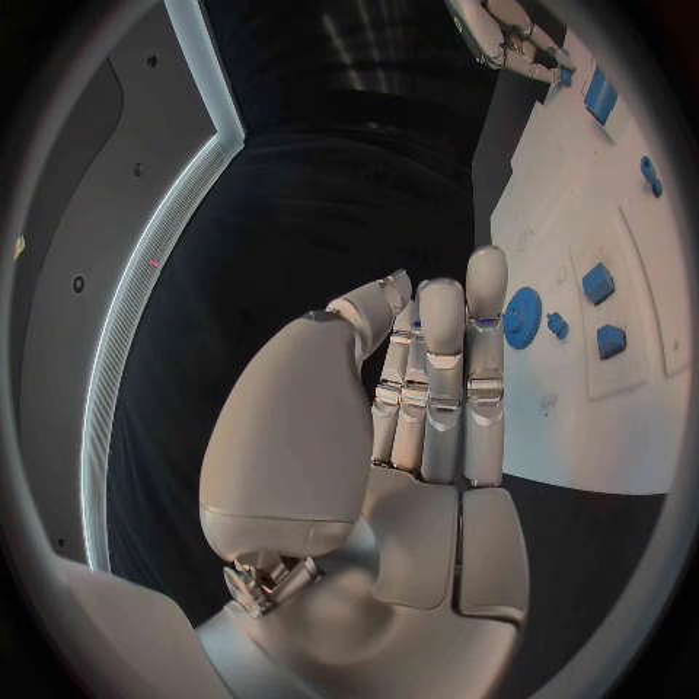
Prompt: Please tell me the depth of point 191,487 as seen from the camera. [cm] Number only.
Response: 54.3

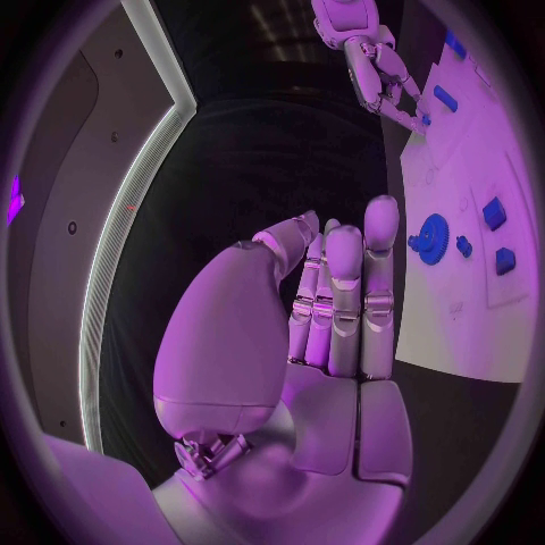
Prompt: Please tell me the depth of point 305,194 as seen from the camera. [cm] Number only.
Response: 68.5

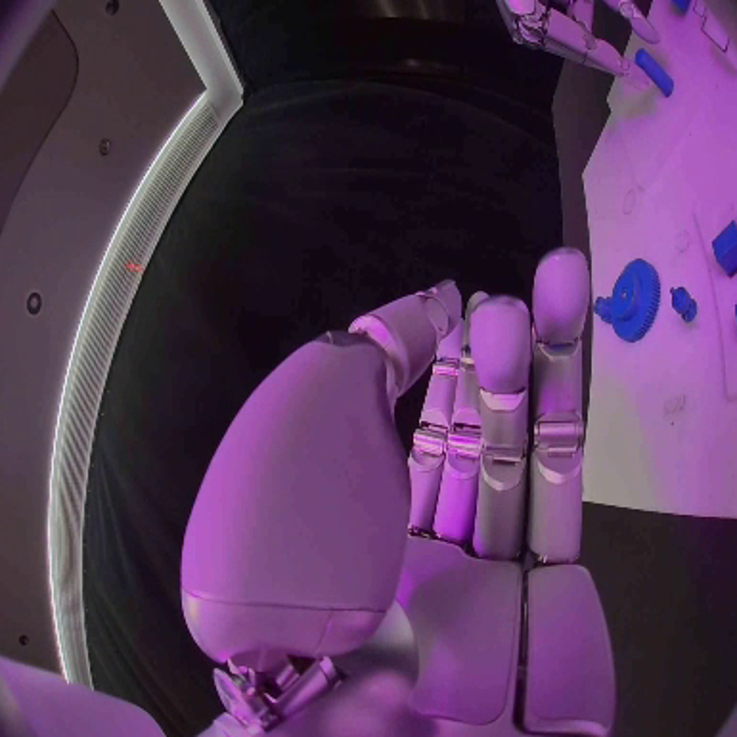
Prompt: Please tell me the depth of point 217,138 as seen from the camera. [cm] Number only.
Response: 111.4

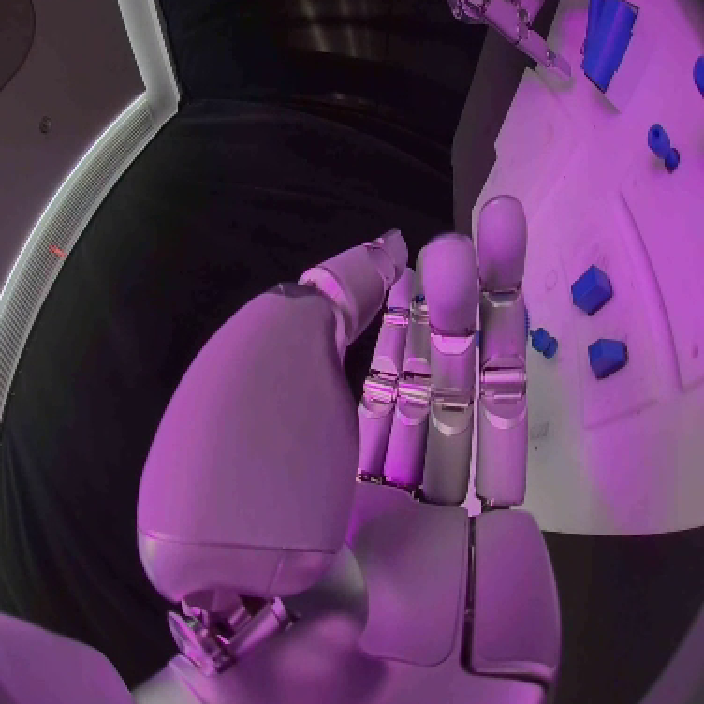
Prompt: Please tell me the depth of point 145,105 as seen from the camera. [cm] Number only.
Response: 84.7

